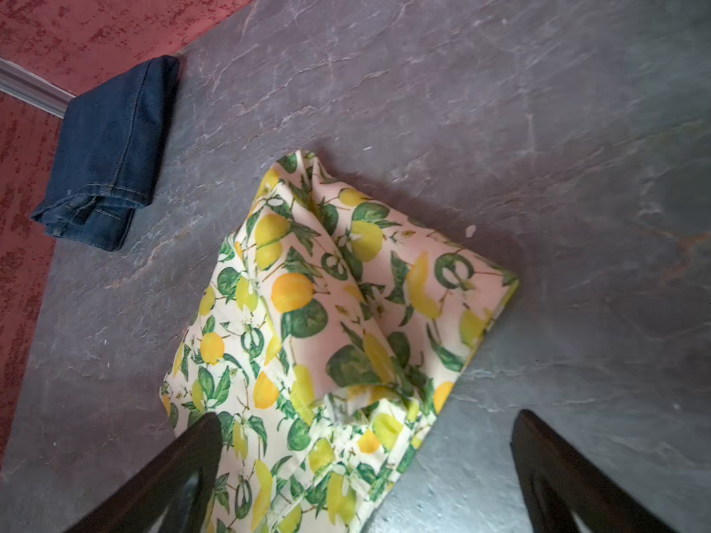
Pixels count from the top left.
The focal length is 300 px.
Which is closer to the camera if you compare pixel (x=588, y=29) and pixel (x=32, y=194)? pixel (x=588, y=29)
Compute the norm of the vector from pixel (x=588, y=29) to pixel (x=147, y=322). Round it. ~43 centimeters
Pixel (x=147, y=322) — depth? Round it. ~33 centimeters
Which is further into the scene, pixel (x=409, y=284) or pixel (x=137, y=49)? pixel (x=137, y=49)
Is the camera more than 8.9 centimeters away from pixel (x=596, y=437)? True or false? true
